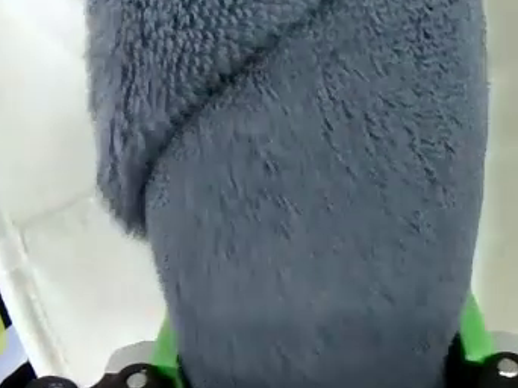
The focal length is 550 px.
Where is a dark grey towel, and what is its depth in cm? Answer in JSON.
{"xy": [302, 153], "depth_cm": 8.4}
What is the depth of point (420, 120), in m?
0.09
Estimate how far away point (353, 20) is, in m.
0.08
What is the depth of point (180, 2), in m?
0.08
